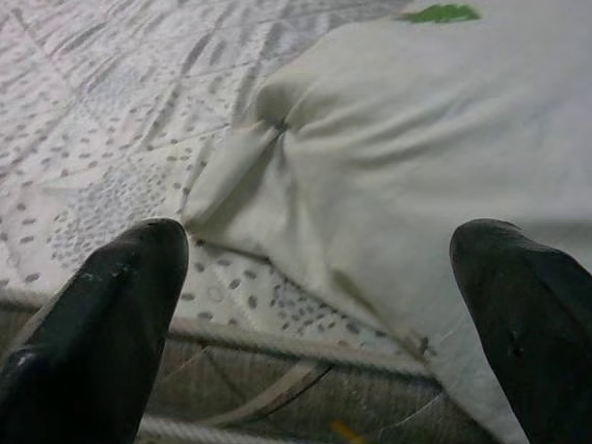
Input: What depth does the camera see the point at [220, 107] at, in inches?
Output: ~16.0 inches
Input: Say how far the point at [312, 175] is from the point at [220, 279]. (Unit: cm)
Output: ~8.8 centimetres
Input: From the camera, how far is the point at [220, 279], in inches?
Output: ~10.6 inches
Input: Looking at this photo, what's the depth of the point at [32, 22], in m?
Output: ~0.519 metres
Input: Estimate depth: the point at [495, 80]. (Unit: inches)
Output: ~8.0 inches
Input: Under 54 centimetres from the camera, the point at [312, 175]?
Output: yes
